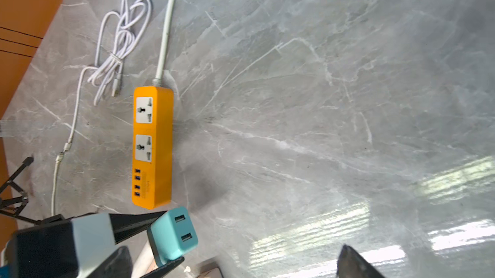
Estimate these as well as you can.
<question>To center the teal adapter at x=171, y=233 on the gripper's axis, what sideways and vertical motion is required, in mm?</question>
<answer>64 mm left; 96 mm down.</answer>
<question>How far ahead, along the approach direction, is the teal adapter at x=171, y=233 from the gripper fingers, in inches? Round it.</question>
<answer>4 in.</answer>
